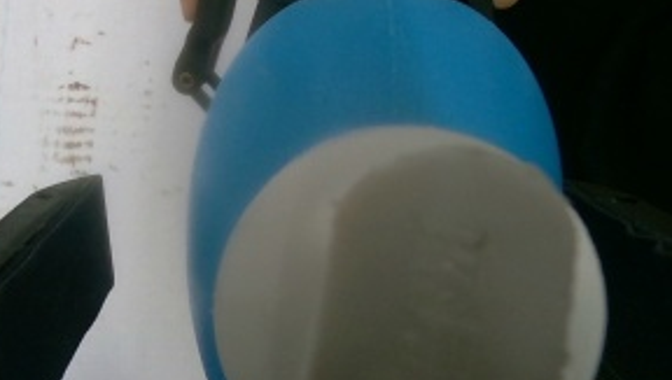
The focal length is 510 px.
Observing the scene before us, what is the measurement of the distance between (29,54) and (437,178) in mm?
398

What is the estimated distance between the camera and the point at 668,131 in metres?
0.406

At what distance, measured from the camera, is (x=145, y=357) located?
1.283 feet

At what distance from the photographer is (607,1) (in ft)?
1.475

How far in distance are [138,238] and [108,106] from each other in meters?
0.105

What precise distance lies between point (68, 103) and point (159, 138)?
0.246ft

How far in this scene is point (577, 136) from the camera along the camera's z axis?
452 mm

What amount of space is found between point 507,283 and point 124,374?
0.405 m

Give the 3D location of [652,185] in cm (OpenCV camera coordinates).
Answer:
(23.7, -0.4, 41.3)

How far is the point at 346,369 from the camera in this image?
0.230 ft

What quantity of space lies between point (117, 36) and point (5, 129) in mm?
114

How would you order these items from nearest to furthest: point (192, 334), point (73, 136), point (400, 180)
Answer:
point (400, 180)
point (73, 136)
point (192, 334)

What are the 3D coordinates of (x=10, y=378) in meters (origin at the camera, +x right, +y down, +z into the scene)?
(-0.045, 0.026, 0.066)

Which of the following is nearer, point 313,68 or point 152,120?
point 313,68

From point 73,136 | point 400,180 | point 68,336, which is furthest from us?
point 73,136

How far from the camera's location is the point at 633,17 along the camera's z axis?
0.440 metres

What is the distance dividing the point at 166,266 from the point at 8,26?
221 millimetres

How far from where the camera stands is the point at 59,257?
7.8cm

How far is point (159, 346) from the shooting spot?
0.391 meters

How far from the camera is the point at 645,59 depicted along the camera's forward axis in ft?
1.391

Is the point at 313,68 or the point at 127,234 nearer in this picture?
the point at 313,68

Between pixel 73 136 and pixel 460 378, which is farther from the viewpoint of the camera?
pixel 73 136

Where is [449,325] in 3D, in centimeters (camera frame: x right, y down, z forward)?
(1.2, 1.5, 5.9)
